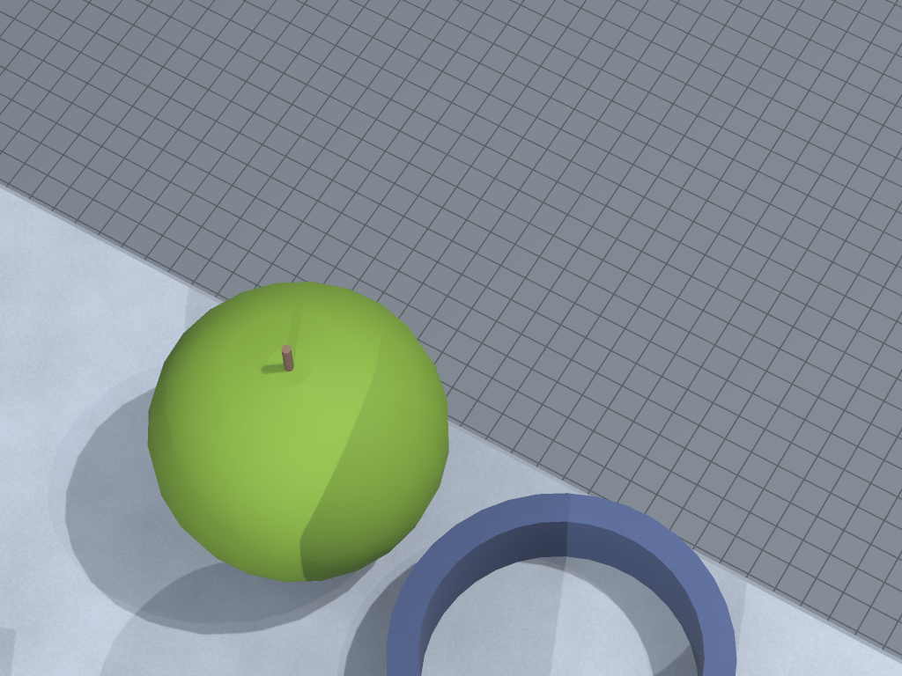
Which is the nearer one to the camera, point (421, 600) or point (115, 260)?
point (421, 600)

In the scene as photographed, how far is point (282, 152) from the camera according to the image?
153.2cm

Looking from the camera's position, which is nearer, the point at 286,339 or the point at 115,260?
the point at 286,339

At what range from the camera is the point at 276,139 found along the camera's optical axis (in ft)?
5.040

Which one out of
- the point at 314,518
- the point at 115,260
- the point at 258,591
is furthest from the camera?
the point at 115,260

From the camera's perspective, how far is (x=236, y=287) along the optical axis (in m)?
1.490

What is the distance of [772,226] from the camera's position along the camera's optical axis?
150.2cm

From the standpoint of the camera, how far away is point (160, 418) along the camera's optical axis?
693mm

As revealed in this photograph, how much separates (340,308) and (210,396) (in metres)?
0.042

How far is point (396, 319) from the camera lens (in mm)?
708

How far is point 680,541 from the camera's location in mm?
710

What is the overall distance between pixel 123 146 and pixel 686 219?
331mm

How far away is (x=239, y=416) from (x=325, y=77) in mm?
897

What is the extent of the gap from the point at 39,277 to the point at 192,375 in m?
0.112

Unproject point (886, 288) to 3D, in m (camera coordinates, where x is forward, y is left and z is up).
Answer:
(1.482, -0.246, 0.028)

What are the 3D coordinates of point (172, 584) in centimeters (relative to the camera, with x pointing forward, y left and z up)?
(73.3, 7.8, -6.9)

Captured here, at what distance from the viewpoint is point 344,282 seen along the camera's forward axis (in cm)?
149.0

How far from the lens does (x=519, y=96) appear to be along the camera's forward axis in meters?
1.547

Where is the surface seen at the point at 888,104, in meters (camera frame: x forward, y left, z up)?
(1.540, -0.257, 0.137)

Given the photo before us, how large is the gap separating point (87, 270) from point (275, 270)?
713mm

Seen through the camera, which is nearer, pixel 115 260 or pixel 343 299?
pixel 343 299

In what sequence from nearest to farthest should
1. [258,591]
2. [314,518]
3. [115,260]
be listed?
[314,518]
[258,591]
[115,260]
